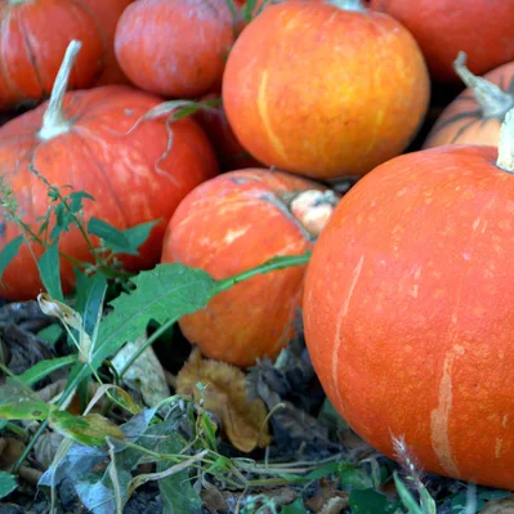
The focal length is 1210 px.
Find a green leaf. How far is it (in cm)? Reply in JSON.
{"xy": [152, 305], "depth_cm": 79.2}
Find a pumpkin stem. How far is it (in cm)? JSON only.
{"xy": [57, 95], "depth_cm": 98.5}
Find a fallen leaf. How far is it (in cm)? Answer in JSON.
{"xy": [226, 399], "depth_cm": 84.7}
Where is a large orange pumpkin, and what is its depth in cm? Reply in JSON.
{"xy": [500, 312], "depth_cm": 69.8}
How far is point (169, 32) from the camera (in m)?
1.031
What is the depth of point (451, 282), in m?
0.705
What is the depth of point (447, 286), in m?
0.705
